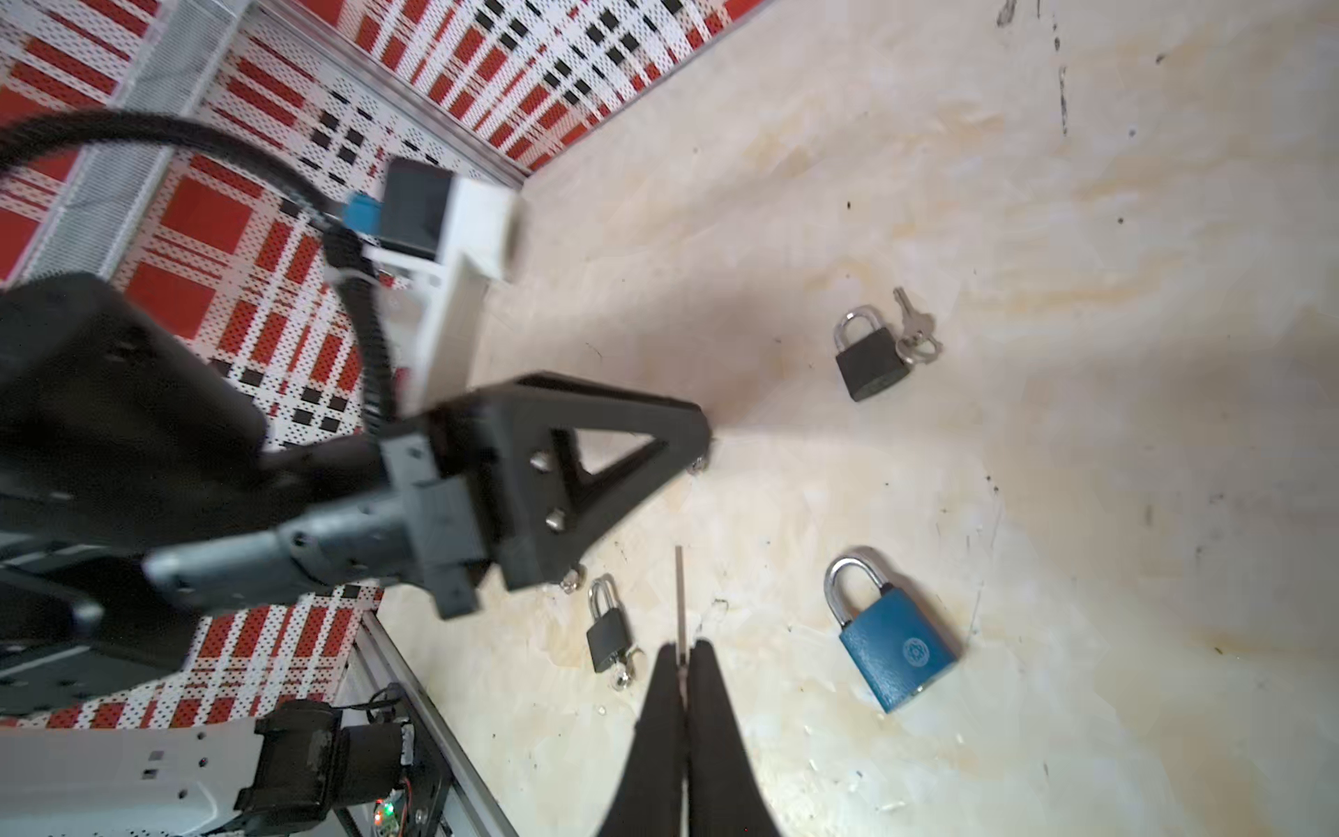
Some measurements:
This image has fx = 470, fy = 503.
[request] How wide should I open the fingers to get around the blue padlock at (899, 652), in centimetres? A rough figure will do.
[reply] About 4cm
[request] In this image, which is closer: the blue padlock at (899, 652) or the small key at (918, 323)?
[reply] The blue padlock
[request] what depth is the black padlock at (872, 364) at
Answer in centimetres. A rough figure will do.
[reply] About 25cm
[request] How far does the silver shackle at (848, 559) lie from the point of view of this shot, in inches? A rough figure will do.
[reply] About 9in
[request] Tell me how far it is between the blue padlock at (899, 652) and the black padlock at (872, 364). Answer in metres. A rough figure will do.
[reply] About 0.13m
